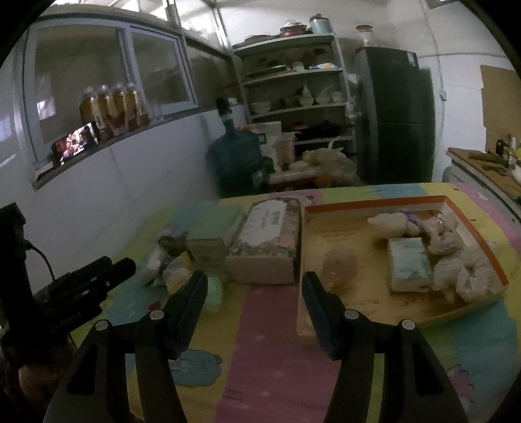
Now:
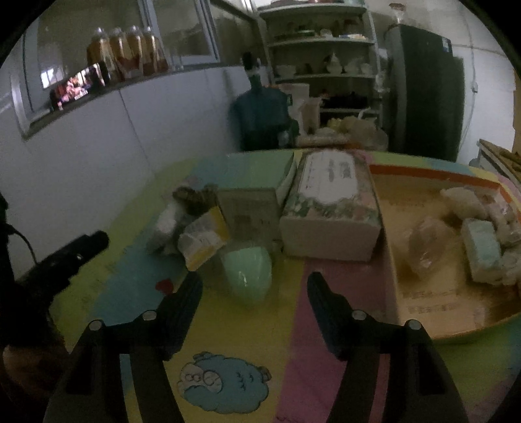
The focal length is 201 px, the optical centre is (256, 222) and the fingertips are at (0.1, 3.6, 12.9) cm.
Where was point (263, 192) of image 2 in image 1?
[214, 240]
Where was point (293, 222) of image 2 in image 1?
[232, 259]
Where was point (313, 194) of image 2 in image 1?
[246, 240]
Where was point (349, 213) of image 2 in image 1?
[267, 251]
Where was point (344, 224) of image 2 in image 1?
[264, 259]
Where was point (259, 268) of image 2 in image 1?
[213, 291]
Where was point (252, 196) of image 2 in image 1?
[208, 243]
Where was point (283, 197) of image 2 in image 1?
[229, 242]
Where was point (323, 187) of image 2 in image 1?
[255, 233]
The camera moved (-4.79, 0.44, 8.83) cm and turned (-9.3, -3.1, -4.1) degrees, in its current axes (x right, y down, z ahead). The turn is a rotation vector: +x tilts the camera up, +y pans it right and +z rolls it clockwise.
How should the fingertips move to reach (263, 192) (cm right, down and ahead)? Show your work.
Same point in image 1: (214, 240)
Lens distortion: small
Corrected for the turn = (214, 240) rotated by (9.3, 3.1, 4.1) degrees = (225, 205)
Parallax in x = 225 − 263 = -38 px
Pixels from centre = 225 − 256 = -31 px
Depth = (focal length × move right − pixels from centre × move ahead) ÷ parallax = (201 × (-4.79) − (-31) × 8.83) ÷ (-38) = (-962.79 − (-273.73)) ÷ (-38) = -689.06 ÷ (-38) = 18.1 cm
Right of the camera = (x − centre x) × depth ÷ focal length = (263 − 256) × 18.1 ÷ 201 = 0.6 cm
Down from the camera = (y − centre y) × depth ÷ focal length = (192 − 222) × 18.1 ÷ 201 = -2.7 cm
From the fingertips = (right, down, depth) − fingertips = (0.6, -2.7, 18.1) − (0.1, 3.6, 12.9) = (0.5, -6.3, 5.2) cm
Would the fingertips close on that exact spot? no
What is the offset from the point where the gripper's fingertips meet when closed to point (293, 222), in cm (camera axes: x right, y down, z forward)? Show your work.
Same point in image 1: (232, 259)
Lens distortion: small
Corrected for the turn = (232, 259) rotated by (9.3, 3.1, 4.1) degrees = (242, 225)
Parallax in x = 242 − 293 = -51 px
Pixels from centre = 242 − 256 = -14 px
Depth = (focal length × move right − pixels from centre × move ahead) ÷ parallax = (201 × (-4.79) − (-14) × 8.83) ÷ (-51) = (-962.79 − (-123.62)) ÷ (-51) = -839.17 ÷ (-51) = 16.5 cm
Right of the camera = (x − centre x) × depth ÷ focal length = (293 − 256) × 16.5 ÷ 201 = 3.0 cm
Down from the camera = (y − centre y) × depth ÷ focal length = (222 − 222) × 16.5 ÷ 201 = 0.0 cm
From the fingertips = (right, down, depth) − fingertips = (3.0, 0.0, 16.5) − (0.1, 3.6, 12.9) = (2.9, -3.6, 3.6) cm
Would the fingertips close on that exact spot? no
